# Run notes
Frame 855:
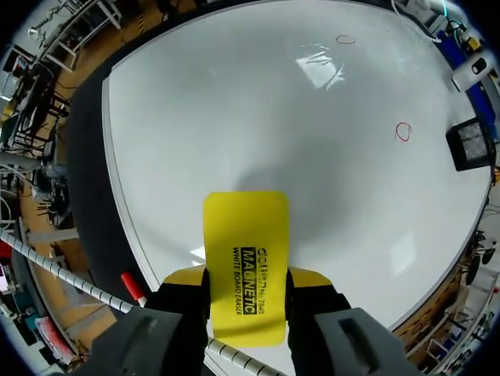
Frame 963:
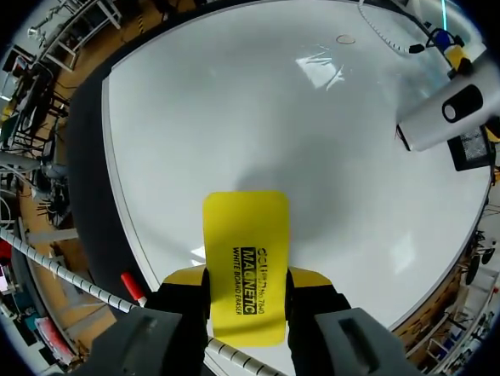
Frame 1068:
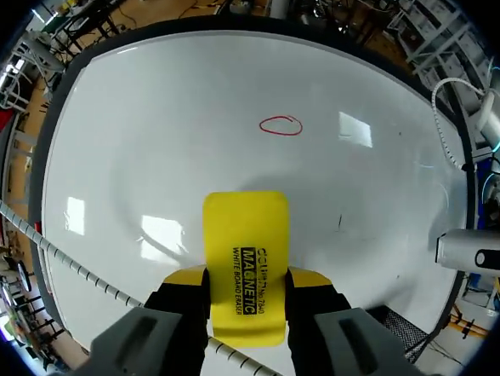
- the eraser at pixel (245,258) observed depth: 3.6 inches
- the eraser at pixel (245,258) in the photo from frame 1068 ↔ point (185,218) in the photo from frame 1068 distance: 3.4 inches
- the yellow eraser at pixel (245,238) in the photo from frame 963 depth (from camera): 3.5 inches
